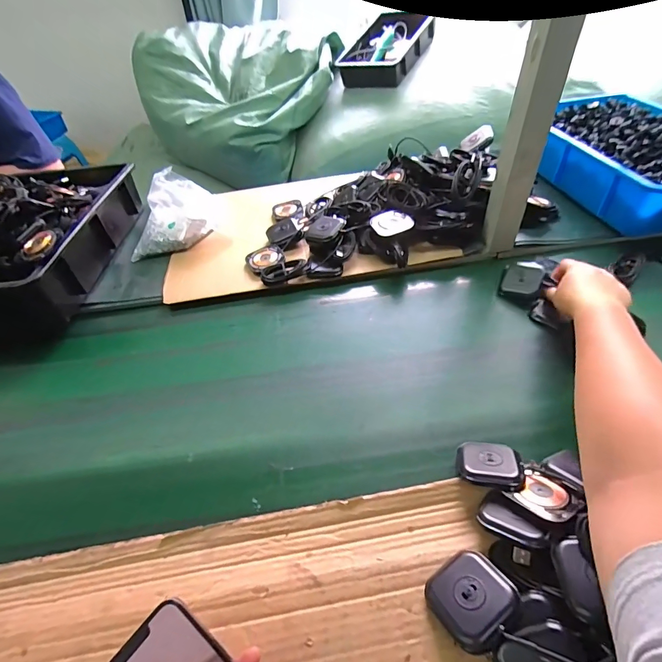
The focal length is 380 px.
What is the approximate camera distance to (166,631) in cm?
25.9

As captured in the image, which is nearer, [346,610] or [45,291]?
[346,610]

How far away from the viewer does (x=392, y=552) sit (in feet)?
1.103

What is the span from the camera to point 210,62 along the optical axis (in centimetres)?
150.7

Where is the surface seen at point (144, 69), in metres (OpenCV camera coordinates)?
(-0.732, -1.025, 1.477)

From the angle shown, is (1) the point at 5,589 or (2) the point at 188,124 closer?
(1) the point at 5,589

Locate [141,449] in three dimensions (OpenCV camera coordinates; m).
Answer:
(-0.219, 0.137, 0.436)

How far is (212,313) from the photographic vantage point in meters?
0.588

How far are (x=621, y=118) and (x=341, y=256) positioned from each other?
66.3 centimetres

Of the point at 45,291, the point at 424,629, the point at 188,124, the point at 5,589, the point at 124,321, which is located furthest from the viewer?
the point at 188,124

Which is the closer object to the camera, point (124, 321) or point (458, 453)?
point (458, 453)

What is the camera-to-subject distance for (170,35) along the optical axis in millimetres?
1484

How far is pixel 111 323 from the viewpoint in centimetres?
57.6

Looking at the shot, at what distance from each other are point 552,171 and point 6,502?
977mm

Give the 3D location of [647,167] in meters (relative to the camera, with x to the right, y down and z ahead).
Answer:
(0.533, -0.276, 0.636)

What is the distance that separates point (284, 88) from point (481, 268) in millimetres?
1166

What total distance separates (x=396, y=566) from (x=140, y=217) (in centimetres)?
77.6

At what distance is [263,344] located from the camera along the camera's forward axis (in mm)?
547

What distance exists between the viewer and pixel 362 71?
57.58 inches

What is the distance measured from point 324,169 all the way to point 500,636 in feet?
4.911

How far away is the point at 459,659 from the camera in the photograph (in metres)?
0.283

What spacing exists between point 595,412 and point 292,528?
0.284 meters

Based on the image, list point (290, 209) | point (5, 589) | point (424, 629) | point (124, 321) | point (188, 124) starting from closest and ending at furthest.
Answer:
point (424, 629), point (5, 589), point (124, 321), point (290, 209), point (188, 124)
